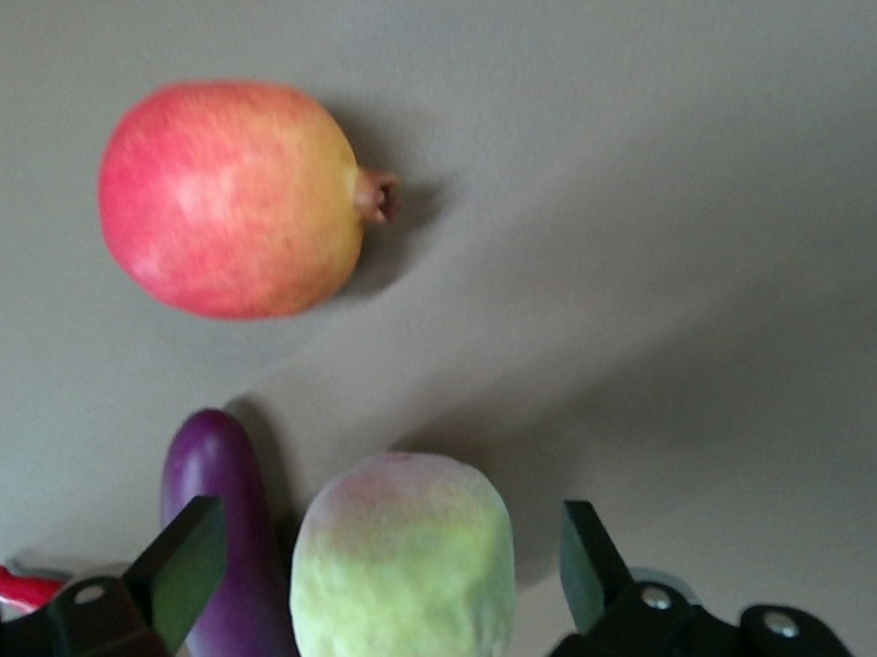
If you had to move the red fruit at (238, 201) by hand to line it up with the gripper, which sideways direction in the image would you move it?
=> Right
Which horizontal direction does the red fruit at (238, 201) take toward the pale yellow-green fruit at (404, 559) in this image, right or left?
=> Right
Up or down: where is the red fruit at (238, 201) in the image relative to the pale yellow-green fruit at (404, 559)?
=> Up
